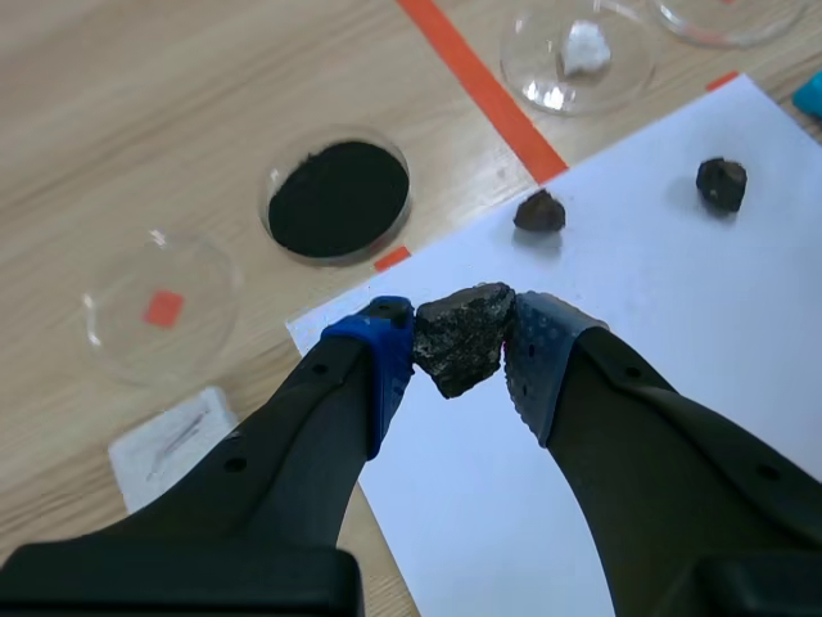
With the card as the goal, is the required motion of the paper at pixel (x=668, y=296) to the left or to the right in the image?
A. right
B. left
B
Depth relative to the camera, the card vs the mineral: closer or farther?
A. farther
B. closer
A
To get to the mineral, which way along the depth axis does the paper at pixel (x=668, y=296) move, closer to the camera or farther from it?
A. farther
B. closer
B
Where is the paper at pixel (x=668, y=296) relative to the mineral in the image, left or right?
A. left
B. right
B
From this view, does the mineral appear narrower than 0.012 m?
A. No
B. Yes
A
